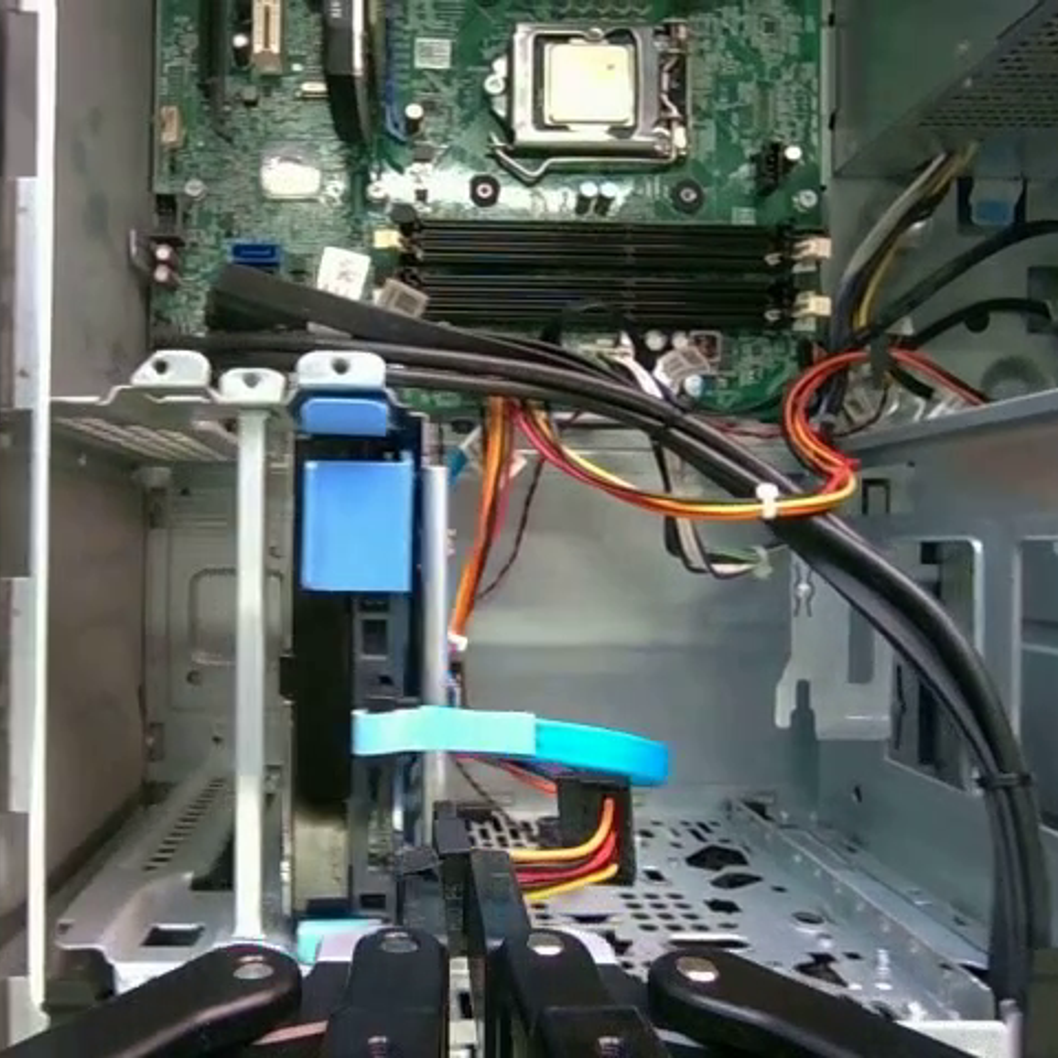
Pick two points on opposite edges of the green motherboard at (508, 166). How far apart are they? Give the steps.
True size ≈ 24.7 cm
Edges: (153, 166), (821, 166)
Size in the image = 821 - 153 = 668 px
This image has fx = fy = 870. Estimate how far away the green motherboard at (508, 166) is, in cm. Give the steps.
Distance = focal length * true size / size in the image = 870 * 24.7 / 668 = 32.2 cm
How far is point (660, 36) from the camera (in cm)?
31.9
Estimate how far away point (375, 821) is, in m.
0.181
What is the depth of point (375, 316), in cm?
24.7
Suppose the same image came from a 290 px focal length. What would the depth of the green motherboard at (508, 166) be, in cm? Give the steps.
Distance = focal length * true size / size in the image = 290 * 24.7 / 668 = 10.7 cm
